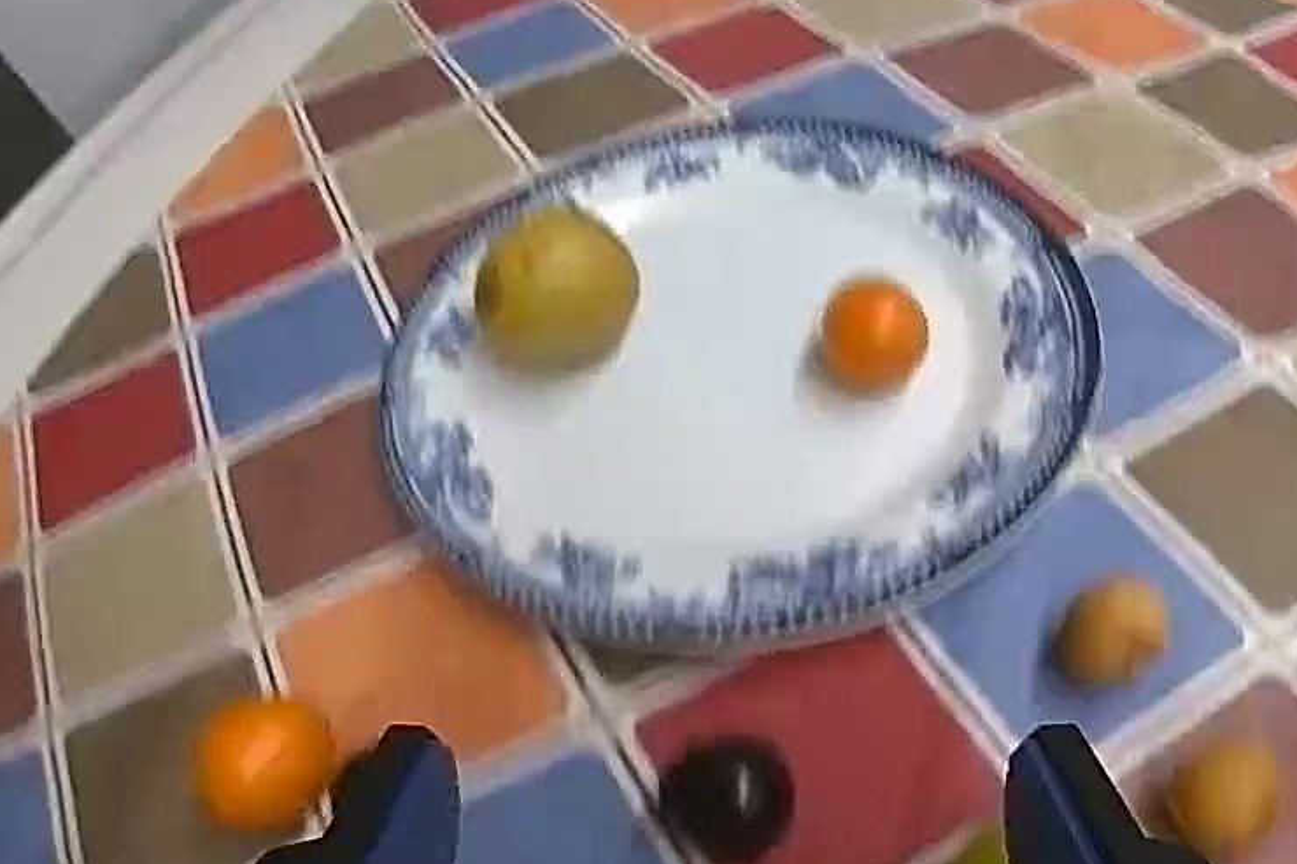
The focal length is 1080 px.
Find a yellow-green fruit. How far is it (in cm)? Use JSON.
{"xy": [554, 295], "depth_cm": 30.6}
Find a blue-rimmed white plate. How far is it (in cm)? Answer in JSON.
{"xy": [691, 491], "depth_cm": 30.1}
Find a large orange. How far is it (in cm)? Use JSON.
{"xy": [262, 761], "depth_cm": 23.5}
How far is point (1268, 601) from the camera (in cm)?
26.1
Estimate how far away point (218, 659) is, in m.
0.28
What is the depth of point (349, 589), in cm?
29.4
